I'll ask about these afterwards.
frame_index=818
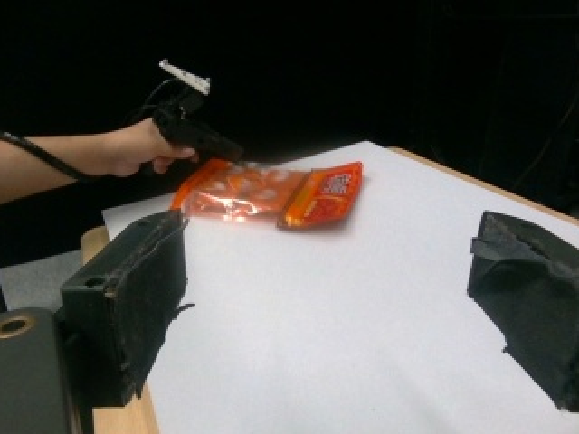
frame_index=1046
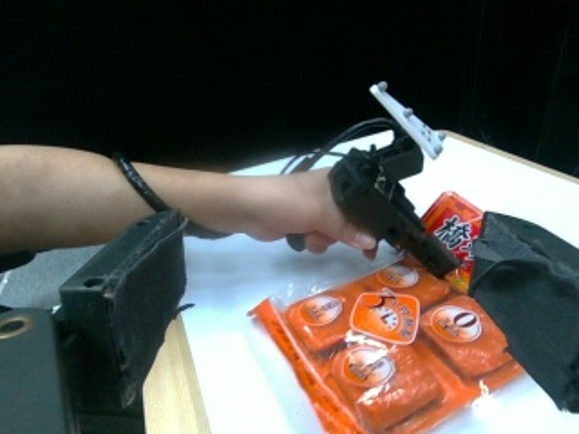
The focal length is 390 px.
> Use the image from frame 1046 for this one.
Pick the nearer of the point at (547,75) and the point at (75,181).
the point at (75,181)
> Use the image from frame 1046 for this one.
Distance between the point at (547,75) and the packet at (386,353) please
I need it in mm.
1519 millimetres
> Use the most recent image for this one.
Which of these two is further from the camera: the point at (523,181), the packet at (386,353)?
the point at (523,181)
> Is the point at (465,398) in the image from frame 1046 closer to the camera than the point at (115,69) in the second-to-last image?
yes
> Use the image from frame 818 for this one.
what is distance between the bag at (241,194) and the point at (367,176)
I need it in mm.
212 millimetres
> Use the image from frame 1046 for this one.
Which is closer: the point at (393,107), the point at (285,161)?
the point at (393,107)
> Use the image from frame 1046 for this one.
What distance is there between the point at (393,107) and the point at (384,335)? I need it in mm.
172 millimetres
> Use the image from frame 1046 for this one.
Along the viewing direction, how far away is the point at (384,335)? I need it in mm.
302 millimetres
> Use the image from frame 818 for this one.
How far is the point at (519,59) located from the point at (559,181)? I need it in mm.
501 millimetres
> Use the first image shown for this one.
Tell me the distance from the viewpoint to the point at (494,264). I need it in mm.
90 millimetres
